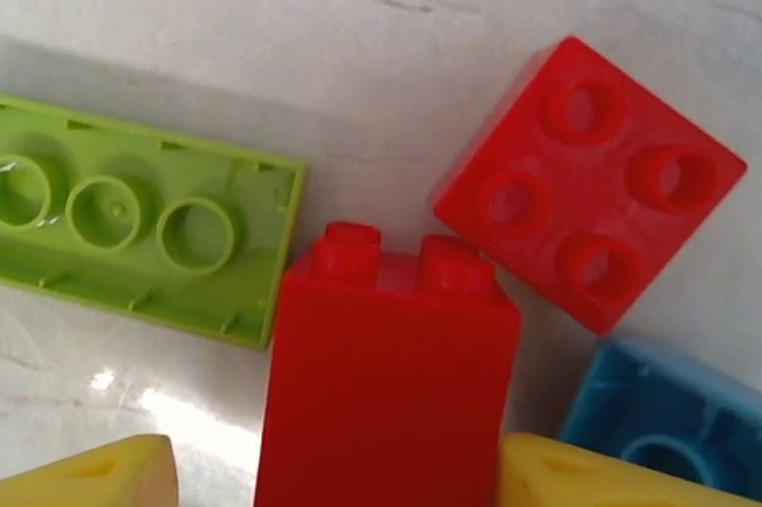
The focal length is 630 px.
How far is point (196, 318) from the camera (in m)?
0.111
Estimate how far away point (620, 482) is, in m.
0.072
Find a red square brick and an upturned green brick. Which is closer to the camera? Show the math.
Red square brick: at (591, 202), depth ≈ 8.8 cm
Upturned green brick: at (109, 214), depth ≈ 11.1 cm
Compare the depths: 8.8 < 11.1
Closer: red square brick
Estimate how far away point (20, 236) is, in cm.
11.4
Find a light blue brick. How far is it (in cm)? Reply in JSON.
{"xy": [679, 435], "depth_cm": 9.1}
